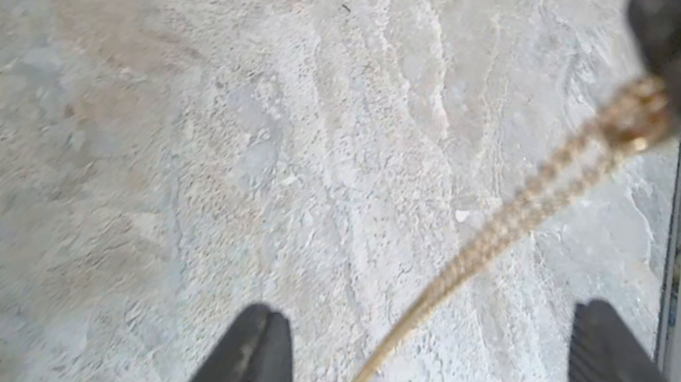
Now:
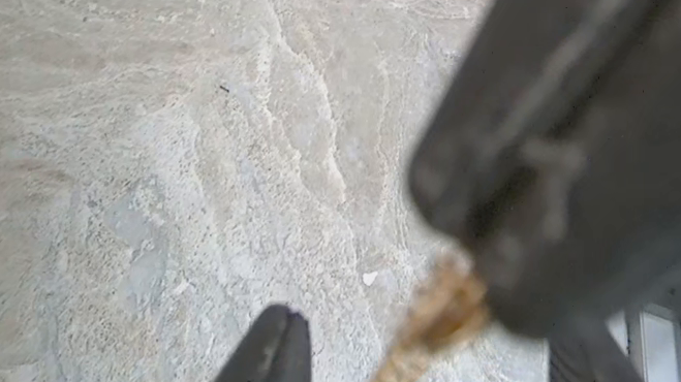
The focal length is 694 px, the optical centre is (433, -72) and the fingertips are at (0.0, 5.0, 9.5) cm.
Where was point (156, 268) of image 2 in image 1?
[269, 157]
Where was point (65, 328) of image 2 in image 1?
[186, 190]
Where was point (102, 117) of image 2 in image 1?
[235, 9]
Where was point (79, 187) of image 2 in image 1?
[209, 67]
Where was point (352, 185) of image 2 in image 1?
[455, 125]
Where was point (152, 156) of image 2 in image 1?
[275, 54]
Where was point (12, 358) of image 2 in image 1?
[138, 205]
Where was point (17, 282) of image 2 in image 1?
[148, 138]
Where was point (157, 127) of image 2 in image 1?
[283, 29]
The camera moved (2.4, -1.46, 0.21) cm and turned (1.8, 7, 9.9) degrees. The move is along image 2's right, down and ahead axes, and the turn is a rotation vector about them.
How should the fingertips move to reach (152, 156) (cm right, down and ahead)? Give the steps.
Same point in image 1: (275, 54)
Lens distortion: small
With the camera's turn undone = (275, 54) rotated by (-1.8, -7, -9.9) degrees = (209, 115)
Shift in x = 209 − 152 = 57 px
Pixels from centre = 209 − 433 = -224 px
Depth = (focal length × move right − pixels from centre × move ahead) ÷ shift = (694 × 2.4 − (-224) × 0.21) ÷ 57 = (1665.6 − (-47.04)) ÷ 57 = 1712.64 ÷ 57 = 30.0 cm
Right of the camera ≈ -12.1 cm
Down from the camera ≈ 9.1 cm
Offset = (right, down, depth) − fingertips = (-12.1, 9.1, 30.0) − (0.0, 5.0, 9.5) = (-12.1, 4.1, 20.5) cm
Between the fingers? no
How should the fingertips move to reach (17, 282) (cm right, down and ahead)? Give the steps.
Same point in image 1: (148, 138)
Lens distortion: small
With the camera's turn undone = (148, 138) rotated by (-1.8, -7, -9.9) degrees = (86, 232)
Shift in x = 86 − 17 = 69 px
Pixels from centre = 86 − 433 = -347 px
Depth = (focal length × move right − pixels from centre × move ahead) ÷ shift = (694 × 2.4 − (-347) × 0.21) ÷ 69 = (1665.6 − (-72.87)) ÷ 69 = 1738.47 ÷ 69 = 25.2 cm
Right of the camera ≈ -15.1 cm
Down from the camera ≈ 12.0 cm
Offset = (right, down, depth) − fingertips = (-15.1, 12.0, 25.2) − (0.0, 5.0, 9.5) = (-15.1, 7.0, 15.7) cm
Between the fingers? no
